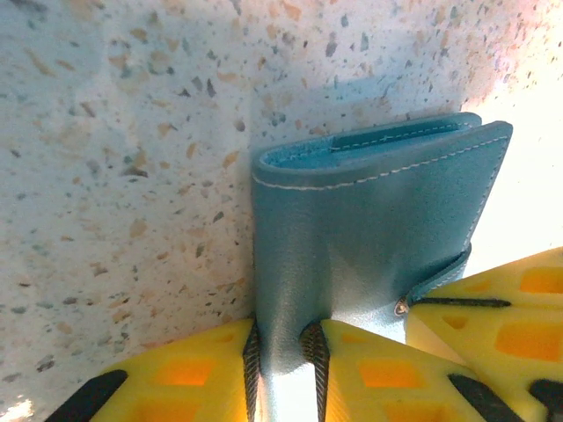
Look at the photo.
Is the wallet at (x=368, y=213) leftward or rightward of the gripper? Right.
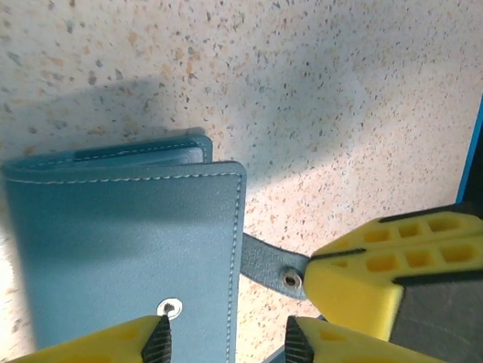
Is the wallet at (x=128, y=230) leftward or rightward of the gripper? Left.
